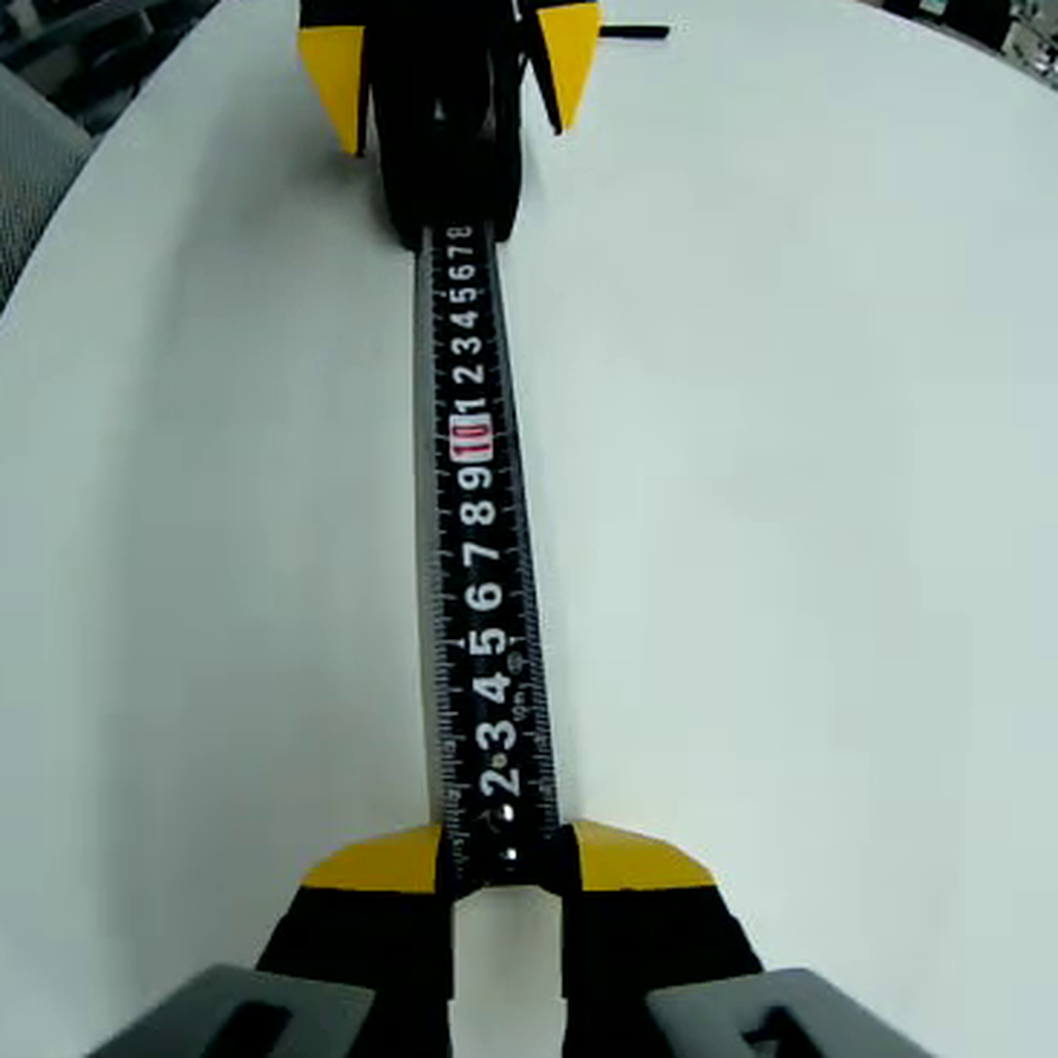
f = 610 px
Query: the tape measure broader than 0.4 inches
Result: Yes.
